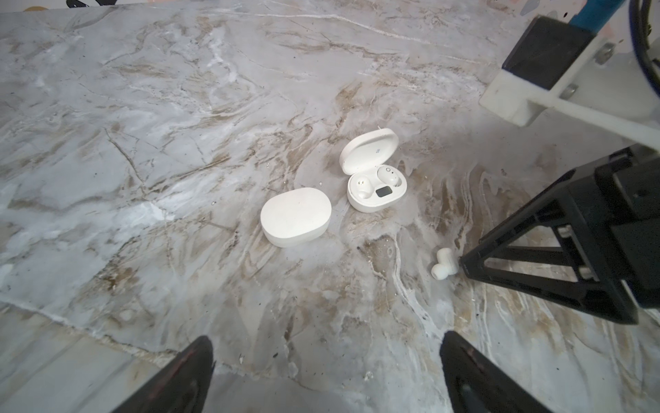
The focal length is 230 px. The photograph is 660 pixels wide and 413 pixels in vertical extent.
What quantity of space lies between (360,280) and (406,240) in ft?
0.190

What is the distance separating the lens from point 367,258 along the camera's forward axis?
20.1 centimetres

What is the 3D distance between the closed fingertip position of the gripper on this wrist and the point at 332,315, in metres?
0.085

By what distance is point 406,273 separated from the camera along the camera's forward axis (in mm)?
198

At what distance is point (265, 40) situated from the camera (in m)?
0.364

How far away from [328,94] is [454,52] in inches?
10.11

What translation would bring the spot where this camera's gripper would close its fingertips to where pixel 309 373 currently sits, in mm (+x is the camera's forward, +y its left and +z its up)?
(64, 10, -48)

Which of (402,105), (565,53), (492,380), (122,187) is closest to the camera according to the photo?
(492,380)

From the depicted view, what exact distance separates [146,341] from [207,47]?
368 mm

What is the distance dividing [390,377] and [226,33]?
0.471 meters

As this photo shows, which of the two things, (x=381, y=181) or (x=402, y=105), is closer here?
(x=381, y=181)

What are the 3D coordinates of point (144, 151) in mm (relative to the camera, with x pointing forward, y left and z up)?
(237, 186, 64)

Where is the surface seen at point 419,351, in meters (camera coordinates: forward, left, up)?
(0.170, -0.069, -0.092)

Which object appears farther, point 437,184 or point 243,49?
point 243,49

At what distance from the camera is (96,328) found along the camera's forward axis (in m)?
0.160

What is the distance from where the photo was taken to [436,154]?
0.272 meters

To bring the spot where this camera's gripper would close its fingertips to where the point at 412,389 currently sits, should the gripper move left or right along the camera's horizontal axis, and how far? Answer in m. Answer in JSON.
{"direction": "right", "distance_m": 0.060}

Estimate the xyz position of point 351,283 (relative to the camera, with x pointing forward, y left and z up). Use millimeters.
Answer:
(190, -21, -50)

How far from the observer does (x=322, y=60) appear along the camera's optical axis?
35.0cm

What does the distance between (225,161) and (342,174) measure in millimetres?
123

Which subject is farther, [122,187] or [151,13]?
[151,13]

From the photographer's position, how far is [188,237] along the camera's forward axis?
0.197 meters

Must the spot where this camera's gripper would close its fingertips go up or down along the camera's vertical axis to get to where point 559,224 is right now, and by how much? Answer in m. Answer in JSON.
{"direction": "up", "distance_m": 0.047}

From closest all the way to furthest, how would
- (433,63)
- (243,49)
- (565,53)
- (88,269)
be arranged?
1. (565,53)
2. (88,269)
3. (243,49)
4. (433,63)

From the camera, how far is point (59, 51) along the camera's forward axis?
308 millimetres

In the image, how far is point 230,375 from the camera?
6.04 inches

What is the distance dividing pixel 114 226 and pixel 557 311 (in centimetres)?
38.0
